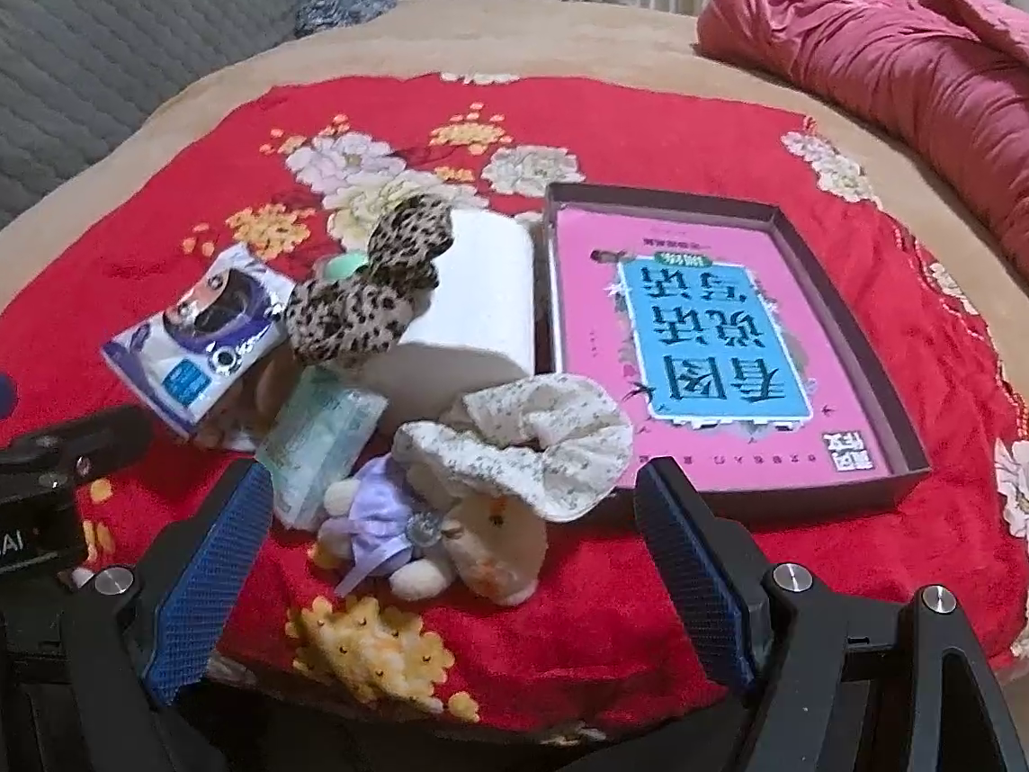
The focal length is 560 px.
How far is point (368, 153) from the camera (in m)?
0.621
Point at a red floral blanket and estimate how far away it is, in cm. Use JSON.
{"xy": [299, 172], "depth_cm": 58.1}
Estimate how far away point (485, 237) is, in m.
0.326
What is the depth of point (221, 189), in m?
0.552
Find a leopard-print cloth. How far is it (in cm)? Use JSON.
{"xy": [355, 318], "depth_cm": 24.1}
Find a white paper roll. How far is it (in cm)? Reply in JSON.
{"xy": [469, 343], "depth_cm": 25.9}
